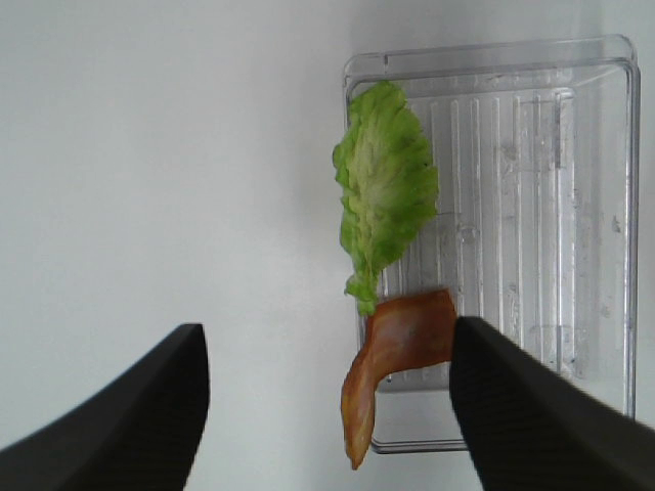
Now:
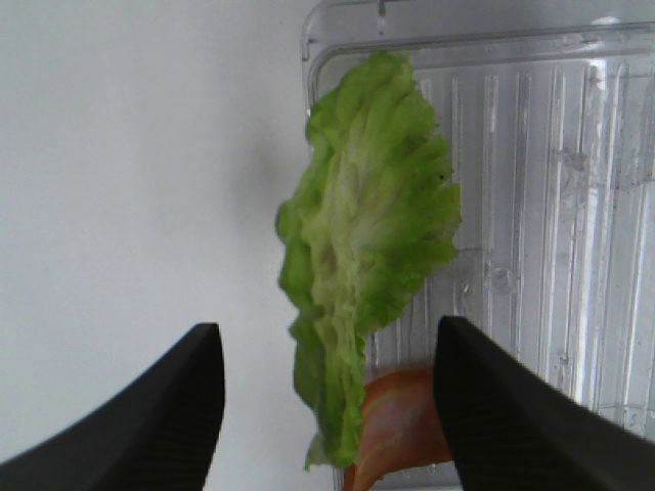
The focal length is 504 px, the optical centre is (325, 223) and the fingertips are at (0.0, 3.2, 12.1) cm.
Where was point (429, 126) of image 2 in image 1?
[416, 131]
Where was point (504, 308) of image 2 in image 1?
[470, 253]
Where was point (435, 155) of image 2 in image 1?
[421, 148]
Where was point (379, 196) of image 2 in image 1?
[386, 170]
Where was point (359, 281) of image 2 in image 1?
[374, 226]
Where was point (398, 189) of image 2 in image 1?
[398, 169]
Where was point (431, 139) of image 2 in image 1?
[417, 140]
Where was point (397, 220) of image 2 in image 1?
[397, 190]
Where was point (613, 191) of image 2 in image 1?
[536, 174]
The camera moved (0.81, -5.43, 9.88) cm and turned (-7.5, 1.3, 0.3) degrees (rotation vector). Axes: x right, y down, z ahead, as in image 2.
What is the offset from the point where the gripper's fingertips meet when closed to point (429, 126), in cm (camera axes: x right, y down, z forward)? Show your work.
Match in image 1: (416, 131)
Lens distortion: small
Without the rotation = (416, 131) rotated by (7.5, -1.3, -0.3) degrees = (406, 61)
Parallax in y = 61 − 126 = -65 px
Pixels from centre = 61 − 223 = -162 px
Depth = (focal length × move down − pixels from centre × move ahead) ÷ parallax = (504 × (-5.43) − (-162) × 9.88) ÷ (-65) = (-2736.72 − (-1600.56)) ÷ (-65) = -1136.16 ÷ (-65) = 17.5 cm
Right of the camera = (x − centre x) × depth ÷ focal length = (429 − 325) × 17.5 ÷ 504 = 3.6 cm
Down from the camera = (y − centre y) × depth ÷ focal length = (126 − 223) × 17.5 ÷ 504 = -3.4 cm
From the fingertips = (right, down, depth) − fingertips = (3.6, -3.4, 17.5) − (0.0, 3.2, 12.1) = (3.6, -6.6, 5.4) cm
Would closing now pinch that exact spot? no
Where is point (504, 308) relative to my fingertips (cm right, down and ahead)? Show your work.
Match in image 1: (470, 253)
Lens distortion: small
Without the rotation = (470, 253) rotated by (7.5, -1.3, -0.3) degrees = (458, 186)
Parallax in y = 186 − 308 = -122 px
Pixels from centre = 186 − 223 = -37 px
Depth = (focal length × move down − pixels from centre × move ahead) ÷ parallax = (504 × (-5.43) − (-37) × 9.88) ÷ (-122) = (-2736.72 − (-365.56)) ÷ (-122) = -2371.16 ÷ (-122) = 19.4 cm
Right of the camera = (x − centre x) × depth ÷ focal length = (504 − 325) × 19.4 ÷ 504 = 6.9 cm
Down from the camera = (y − centre y) × depth ÷ focal length = (308 − 223) × 19.4 ÷ 504 = 3.3 cm
From the fingertips = (right, down, depth) − fingertips = (6.9, 3.3, 19.4) − (0.0, 3.2, 12.1) = (6.9, 0.1, 7.3) cm
Would closing now pinch that exact spot? no
